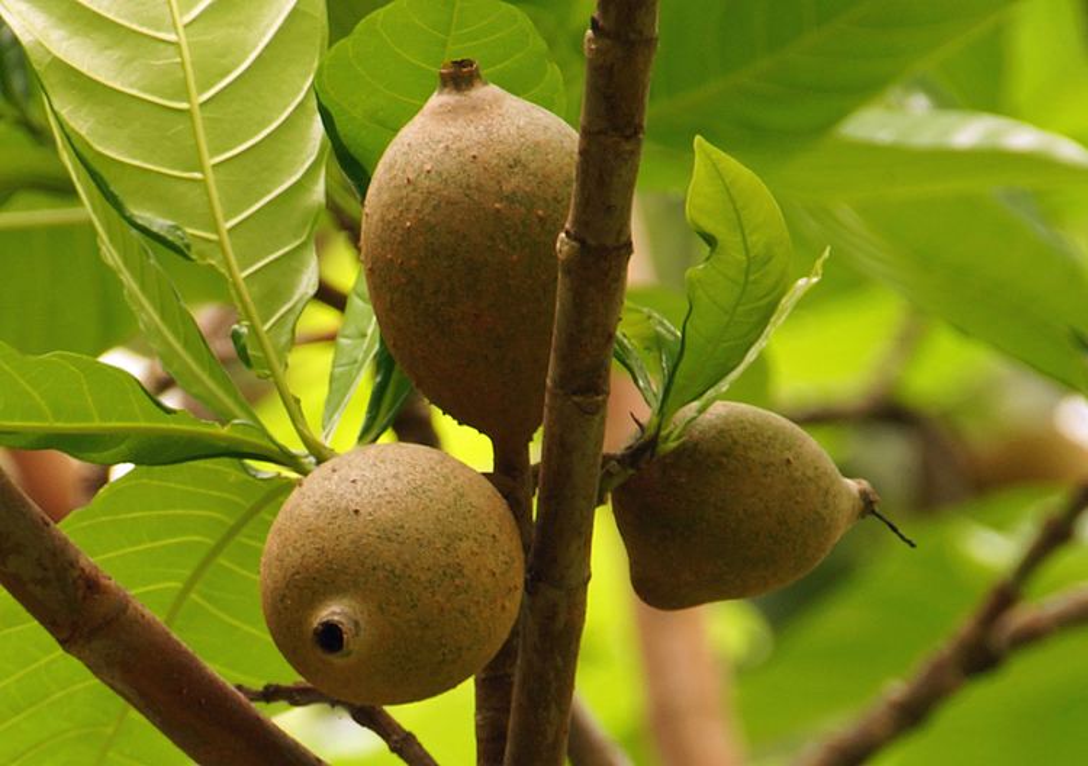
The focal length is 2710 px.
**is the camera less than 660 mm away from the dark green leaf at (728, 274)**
Yep.

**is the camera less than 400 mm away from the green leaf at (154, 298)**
Nope.

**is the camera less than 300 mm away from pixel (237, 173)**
Nope.

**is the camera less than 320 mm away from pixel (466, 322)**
Nope.

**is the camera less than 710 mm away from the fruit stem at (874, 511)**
Yep.

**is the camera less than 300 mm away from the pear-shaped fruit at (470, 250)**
Nope.

